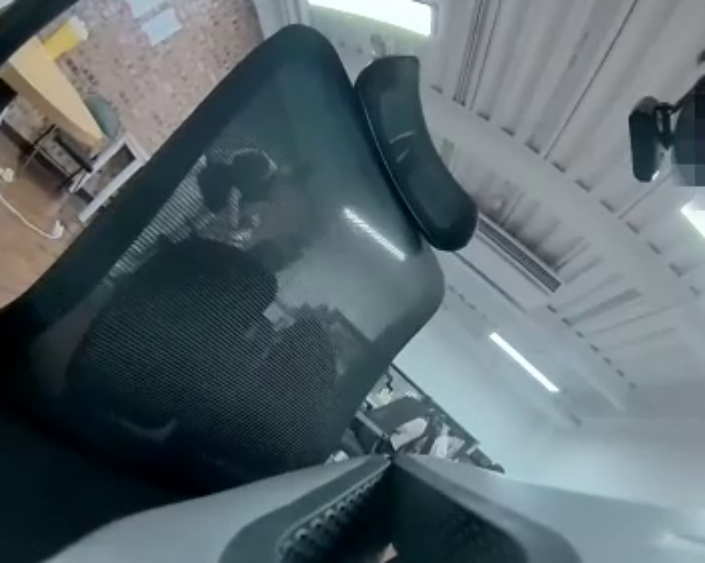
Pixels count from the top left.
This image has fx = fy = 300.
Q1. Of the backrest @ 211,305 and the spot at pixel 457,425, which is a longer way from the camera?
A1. The spot at pixel 457,425 is deeper.

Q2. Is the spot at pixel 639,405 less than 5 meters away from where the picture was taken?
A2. Yep.

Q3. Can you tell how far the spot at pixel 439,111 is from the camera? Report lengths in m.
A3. 2.27 meters, roughly.

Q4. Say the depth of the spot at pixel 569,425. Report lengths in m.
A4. The depth is 3.20 meters.

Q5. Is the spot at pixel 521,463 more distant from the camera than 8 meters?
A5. Nope.

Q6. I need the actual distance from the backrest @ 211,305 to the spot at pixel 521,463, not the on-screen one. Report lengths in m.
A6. 4.62 meters or so.

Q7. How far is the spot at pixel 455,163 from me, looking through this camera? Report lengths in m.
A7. Around 2.68 meters.

